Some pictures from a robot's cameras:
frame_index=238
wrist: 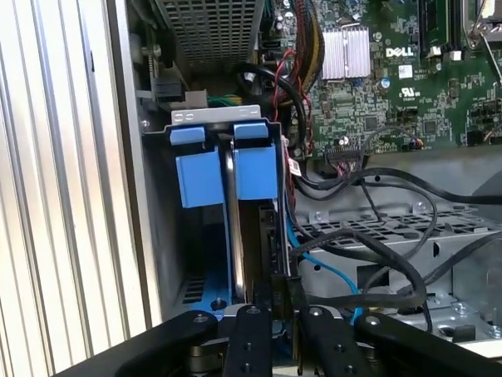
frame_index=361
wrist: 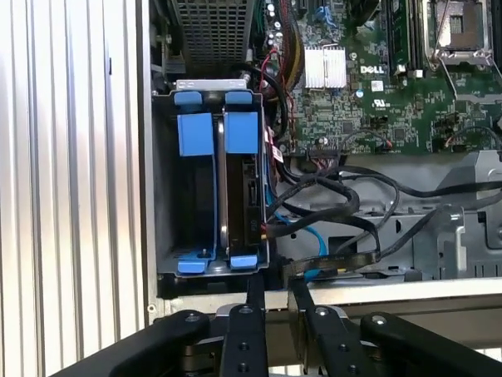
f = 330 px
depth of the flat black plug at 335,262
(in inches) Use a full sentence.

The camera's distance to the flat black plug at 335,262 comes out to 7.1 inches.

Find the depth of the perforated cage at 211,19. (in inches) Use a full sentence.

From the lens, the perforated cage at 211,19 is about 9.0 inches away.

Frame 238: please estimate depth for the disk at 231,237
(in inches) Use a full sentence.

The distance between the lens and the disk at 231,237 is 7.0 inches.

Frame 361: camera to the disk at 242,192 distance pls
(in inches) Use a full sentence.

The estimated depth of the disk at 242,192 from the camera is 8.3 inches.

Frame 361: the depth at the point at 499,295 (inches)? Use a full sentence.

The z-distance from the camera to the point at 499,295 is 8.1 inches.

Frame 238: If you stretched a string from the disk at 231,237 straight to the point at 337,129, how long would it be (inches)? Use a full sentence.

The distance separating the disk at 231,237 and the point at 337,129 is roughly 6.9 inches.

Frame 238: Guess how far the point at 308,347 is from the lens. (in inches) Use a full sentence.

The camera depth at the point at 308,347 is 3.8 inches.

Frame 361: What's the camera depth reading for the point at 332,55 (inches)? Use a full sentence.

Looking through the camera, the point at 332,55 is about 13.7 inches away.

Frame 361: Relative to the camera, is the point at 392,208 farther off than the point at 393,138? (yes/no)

no

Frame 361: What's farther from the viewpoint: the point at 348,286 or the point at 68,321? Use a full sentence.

Of the two, the point at 348,286 and the point at 68,321, the farther is the point at 68,321.

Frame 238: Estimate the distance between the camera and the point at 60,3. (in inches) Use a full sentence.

The point at 60,3 has a depth from the camera of 11.6 inches.

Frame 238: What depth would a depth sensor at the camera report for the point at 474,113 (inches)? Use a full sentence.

Measured from the camera, the point at 474,113 is 12.4 inches away.

